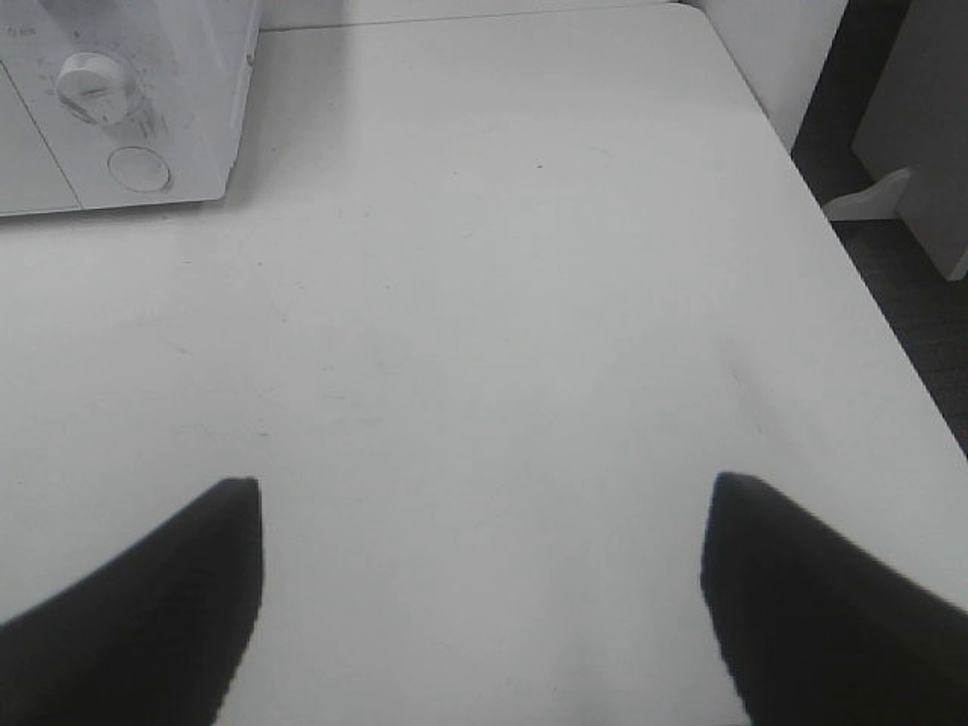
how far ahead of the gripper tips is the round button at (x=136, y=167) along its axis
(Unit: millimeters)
384 millimeters

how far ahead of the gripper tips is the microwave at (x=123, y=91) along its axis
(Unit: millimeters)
345 millimeters

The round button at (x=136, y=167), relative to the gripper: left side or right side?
left

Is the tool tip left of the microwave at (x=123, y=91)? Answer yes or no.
no

